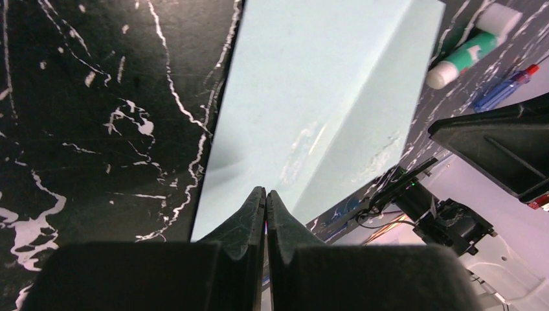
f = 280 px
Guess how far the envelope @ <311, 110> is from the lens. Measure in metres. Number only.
0.170
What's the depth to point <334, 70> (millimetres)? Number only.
157
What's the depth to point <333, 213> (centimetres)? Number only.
38.1
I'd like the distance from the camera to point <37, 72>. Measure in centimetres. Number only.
7.7
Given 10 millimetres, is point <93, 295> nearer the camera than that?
No.
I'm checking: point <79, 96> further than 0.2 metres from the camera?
No.
